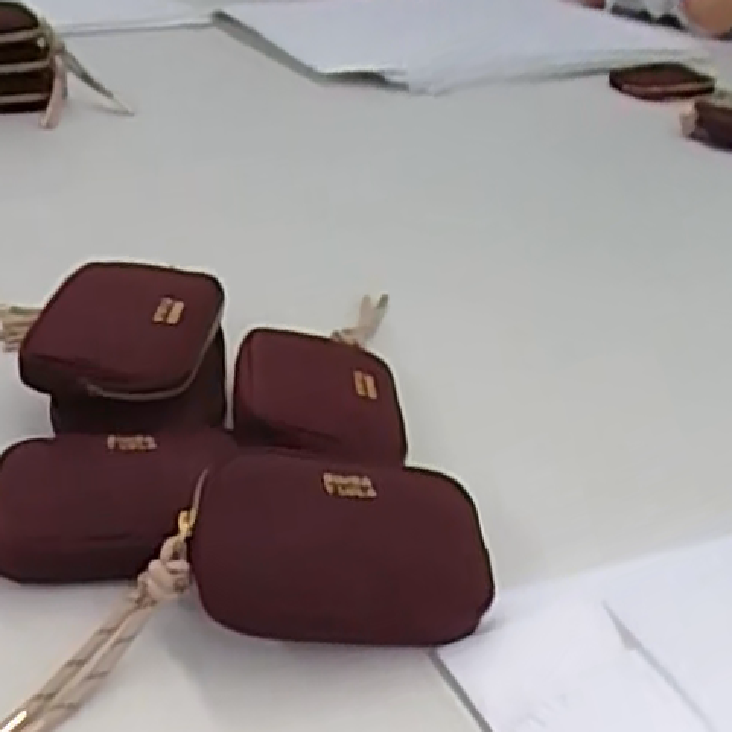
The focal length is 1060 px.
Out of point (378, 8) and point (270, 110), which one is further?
point (378, 8)

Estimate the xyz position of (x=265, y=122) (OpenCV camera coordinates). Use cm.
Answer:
(-10.2, -24.7, 107.5)

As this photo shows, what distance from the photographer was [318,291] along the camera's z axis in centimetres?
124.1

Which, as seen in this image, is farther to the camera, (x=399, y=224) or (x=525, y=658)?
(x=399, y=224)

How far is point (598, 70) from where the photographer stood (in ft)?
3.773

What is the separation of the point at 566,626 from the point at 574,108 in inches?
33.85

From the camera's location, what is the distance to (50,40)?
2.834ft

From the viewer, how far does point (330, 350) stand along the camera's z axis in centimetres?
54.7

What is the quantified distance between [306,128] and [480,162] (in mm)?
209

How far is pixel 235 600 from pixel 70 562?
0.072 m

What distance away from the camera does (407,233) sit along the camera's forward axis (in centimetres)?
122.2

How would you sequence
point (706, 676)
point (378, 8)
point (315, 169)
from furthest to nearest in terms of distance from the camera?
1. point (378, 8)
2. point (315, 169)
3. point (706, 676)

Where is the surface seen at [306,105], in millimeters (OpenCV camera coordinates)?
(-60, -264, 1076)

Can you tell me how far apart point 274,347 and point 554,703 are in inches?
9.54

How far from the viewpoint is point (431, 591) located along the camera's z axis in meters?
0.410

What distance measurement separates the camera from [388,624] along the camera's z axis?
401 mm

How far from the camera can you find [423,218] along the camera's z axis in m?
1.211

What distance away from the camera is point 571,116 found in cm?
116.4

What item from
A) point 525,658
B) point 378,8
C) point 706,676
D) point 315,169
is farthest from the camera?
point 378,8

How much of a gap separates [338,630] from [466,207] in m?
0.874

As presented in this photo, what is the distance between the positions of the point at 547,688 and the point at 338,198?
2.833 feet

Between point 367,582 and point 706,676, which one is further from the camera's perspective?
point 706,676

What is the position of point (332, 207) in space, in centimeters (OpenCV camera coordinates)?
(-3.7, -17.7, 118.7)
